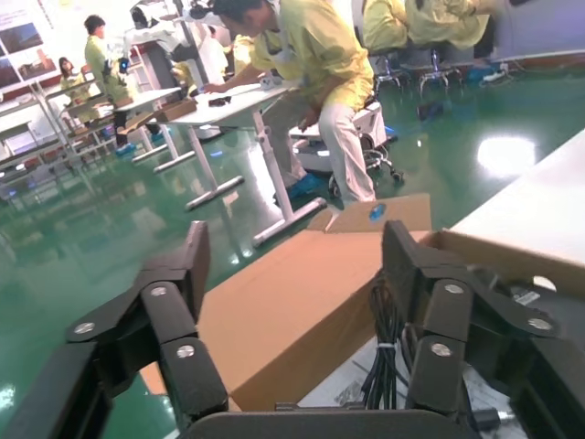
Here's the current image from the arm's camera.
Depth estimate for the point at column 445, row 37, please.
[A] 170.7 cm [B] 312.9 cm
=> [B] 312.9 cm
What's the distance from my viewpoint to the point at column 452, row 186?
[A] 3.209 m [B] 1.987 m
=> [B] 1.987 m
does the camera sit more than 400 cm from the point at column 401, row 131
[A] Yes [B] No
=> [B] No
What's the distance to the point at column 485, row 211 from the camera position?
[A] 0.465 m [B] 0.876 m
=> [A] 0.465 m
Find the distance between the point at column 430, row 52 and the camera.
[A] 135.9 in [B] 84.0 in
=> [A] 135.9 in
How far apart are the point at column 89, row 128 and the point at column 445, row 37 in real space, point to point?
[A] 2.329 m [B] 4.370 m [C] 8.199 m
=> [B] 4.370 m
